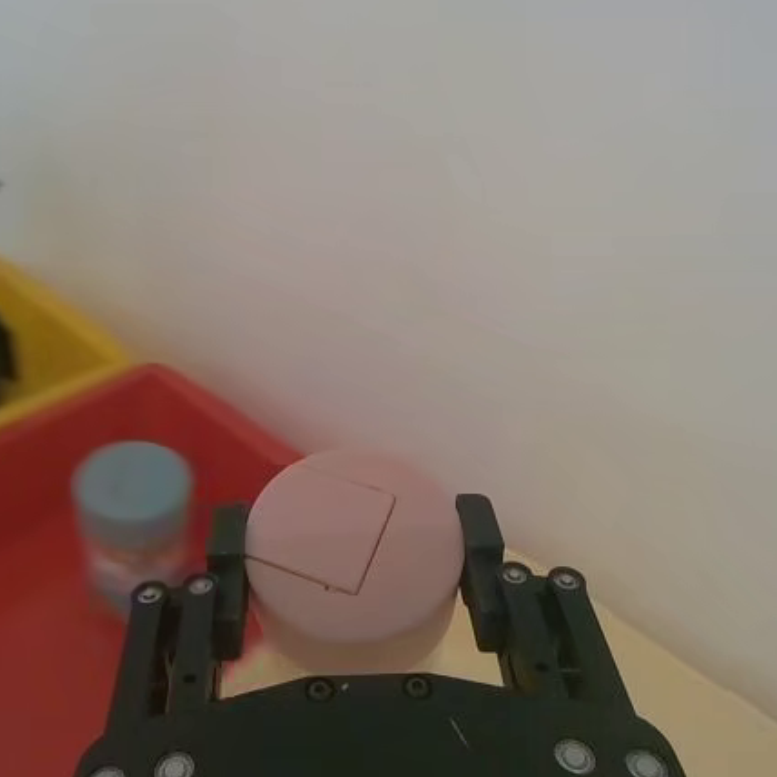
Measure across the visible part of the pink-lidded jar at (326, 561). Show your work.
True size: about 4.8 cm
Edge pixels: (247, 561), (462, 561)
Size in the image = 462 - 247 = 215 px
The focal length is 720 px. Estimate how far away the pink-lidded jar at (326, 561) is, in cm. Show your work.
Depth = focal length * true size / size in the image = 720 * 4.8 / 215 = 16.1 cm
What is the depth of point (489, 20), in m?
0.252
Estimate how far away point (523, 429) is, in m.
0.311
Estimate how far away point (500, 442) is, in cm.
32.1
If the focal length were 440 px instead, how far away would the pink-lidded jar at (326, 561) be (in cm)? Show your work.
Depth = focal length * true size / size in the image = 440 * 4.8 / 215 = 9.8 cm
